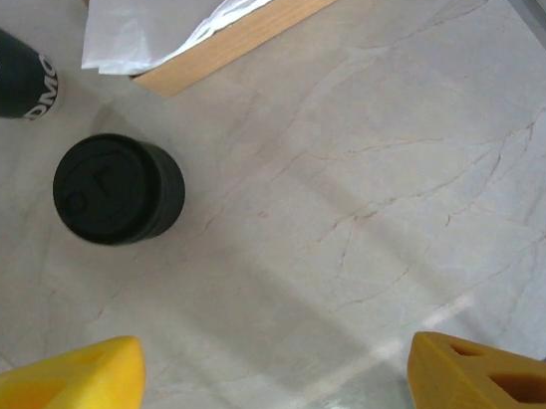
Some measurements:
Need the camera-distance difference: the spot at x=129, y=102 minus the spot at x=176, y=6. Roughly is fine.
About 6 centimetres.
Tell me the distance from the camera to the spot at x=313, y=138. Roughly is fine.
About 33 centimetres.
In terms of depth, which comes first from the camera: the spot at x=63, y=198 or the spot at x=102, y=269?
The spot at x=63, y=198.
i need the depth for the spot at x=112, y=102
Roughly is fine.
About 36 centimetres.
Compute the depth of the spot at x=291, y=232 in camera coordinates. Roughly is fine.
About 34 centimetres.
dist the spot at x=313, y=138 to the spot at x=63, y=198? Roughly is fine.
About 20 centimetres.
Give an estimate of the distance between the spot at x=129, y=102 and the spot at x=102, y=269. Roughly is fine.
About 16 centimetres.
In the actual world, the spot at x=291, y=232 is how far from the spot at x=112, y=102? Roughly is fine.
About 21 centimetres.
